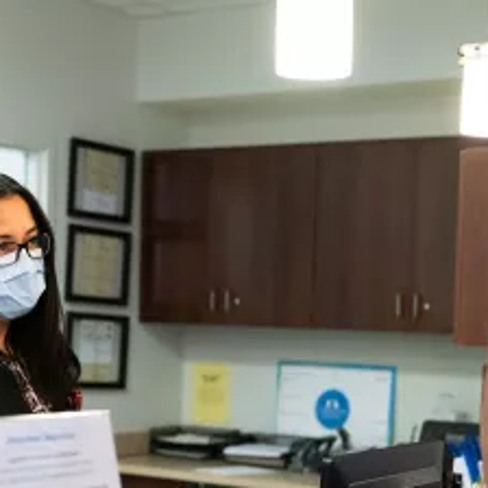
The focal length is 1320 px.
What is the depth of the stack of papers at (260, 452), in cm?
543.4
